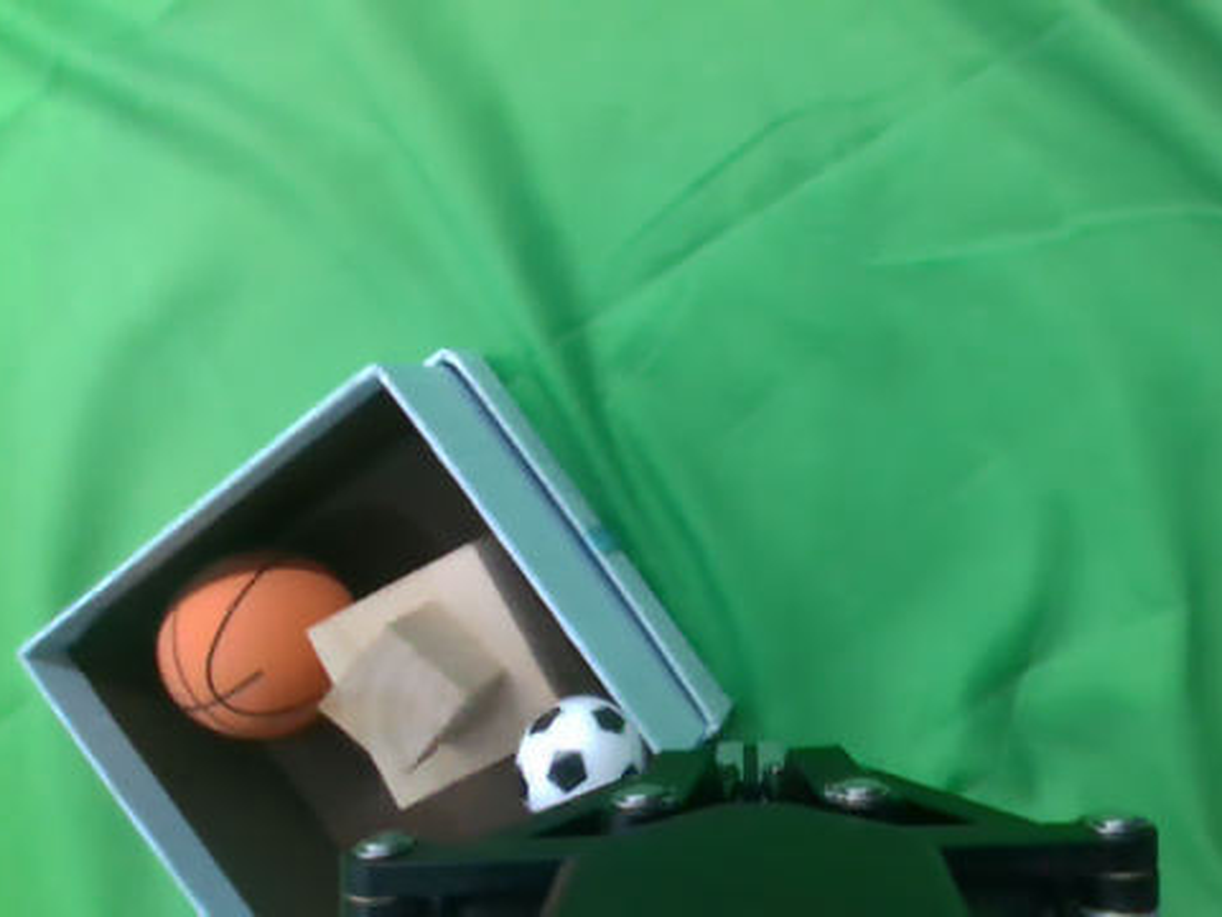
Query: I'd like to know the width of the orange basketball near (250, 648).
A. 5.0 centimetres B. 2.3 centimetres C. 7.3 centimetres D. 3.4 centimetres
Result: A. 5.0 centimetres
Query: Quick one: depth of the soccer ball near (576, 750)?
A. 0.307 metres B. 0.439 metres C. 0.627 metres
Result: A. 0.307 metres
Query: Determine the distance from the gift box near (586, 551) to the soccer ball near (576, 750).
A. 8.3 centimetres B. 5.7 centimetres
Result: A. 8.3 centimetres
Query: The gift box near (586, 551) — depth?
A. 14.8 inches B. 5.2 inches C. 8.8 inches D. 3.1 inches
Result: A. 14.8 inches
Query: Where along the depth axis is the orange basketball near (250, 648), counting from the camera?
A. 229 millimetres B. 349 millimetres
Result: B. 349 millimetres
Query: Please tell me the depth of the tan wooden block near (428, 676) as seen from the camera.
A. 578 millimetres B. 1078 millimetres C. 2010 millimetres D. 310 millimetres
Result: D. 310 millimetres
